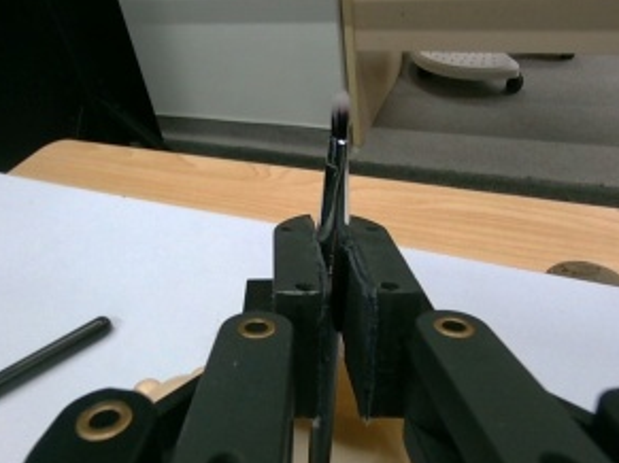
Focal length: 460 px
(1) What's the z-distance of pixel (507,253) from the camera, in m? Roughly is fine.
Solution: 0.32 meters.
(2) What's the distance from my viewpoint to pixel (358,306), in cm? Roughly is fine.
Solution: Depth: 8 centimeters.
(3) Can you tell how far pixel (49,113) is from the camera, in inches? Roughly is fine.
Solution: Maybe 54 inches.
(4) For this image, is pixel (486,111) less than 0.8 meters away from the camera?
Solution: no
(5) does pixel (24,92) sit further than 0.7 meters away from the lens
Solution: yes
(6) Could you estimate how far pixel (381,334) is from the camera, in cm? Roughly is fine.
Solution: Looks like 8 centimeters.
